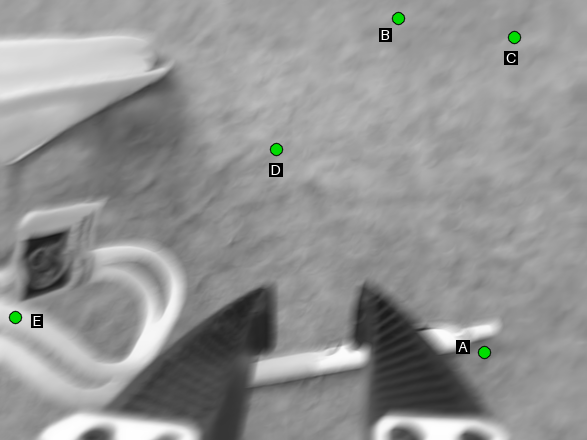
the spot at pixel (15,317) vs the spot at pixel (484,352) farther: the spot at pixel (484,352)
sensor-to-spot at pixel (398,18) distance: 19 centimetres
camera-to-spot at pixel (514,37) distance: 18 centimetres
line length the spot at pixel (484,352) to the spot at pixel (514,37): 13 centimetres
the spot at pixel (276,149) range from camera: 20 centimetres
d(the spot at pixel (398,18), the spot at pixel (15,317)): 19 centimetres
